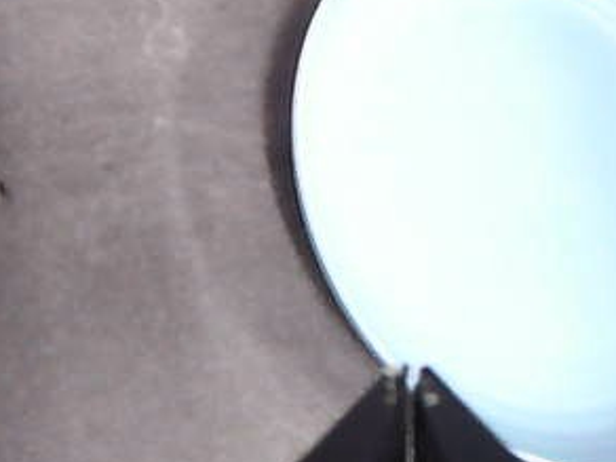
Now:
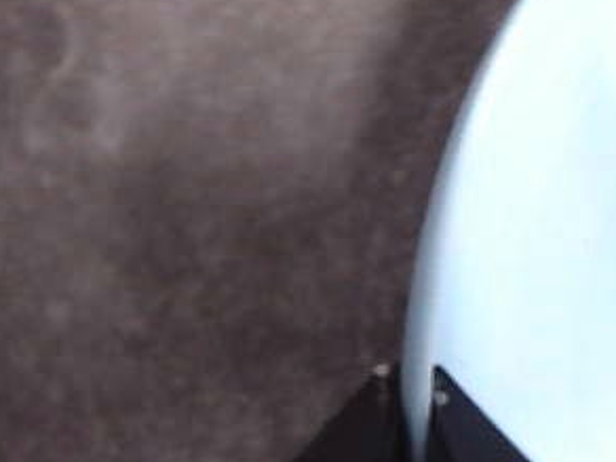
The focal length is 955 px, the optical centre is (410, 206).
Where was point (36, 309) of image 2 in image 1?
[146, 122]
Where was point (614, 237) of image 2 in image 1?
[422, 115]
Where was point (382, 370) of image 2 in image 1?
on the gripper
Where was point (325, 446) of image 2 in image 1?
on the gripper
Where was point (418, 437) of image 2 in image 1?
on the gripper
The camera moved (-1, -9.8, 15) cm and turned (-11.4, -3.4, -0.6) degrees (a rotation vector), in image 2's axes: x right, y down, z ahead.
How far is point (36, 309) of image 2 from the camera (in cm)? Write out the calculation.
Same point in image 1: (146, 122)
Lens distortion: small
Without the rotation = (146, 122) rotated by (11.4, 3.4, 0.6) degrees = (199, -75)
Shift in y = -75 − 309 = -384 px
Pixels from centre = -75 − 206 = -281 px
Depth = (focal length × move down − pixels from centre × move ahead) ÷ shift = (955 × (-9.8) − (-281) × 15) ÷ (-384) = (-9359 − (-4215)) ÷ (-384) = -5144 ÷ (-384) = 13.4 cm
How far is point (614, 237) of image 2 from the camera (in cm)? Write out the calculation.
Same point in image 1: (422, 115)
Lens distortion: small
Without the rotation = (422, 115) rotated by (11.4, 3.4, 0.6) degrees = (483, -83)
Shift in y = -83 − 237 = -320 px
Pixels from centre = -83 − 206 = -289 px
Depth = (focal length × move down − pixels from centre × move ahead) ÷ shift = (955 × (-9.8) − (-289) × 15) ÷ (-320) = (-9359 − (-4335)) ÷ (-320) = -5024 ÷ (-320) = 15.7 cm
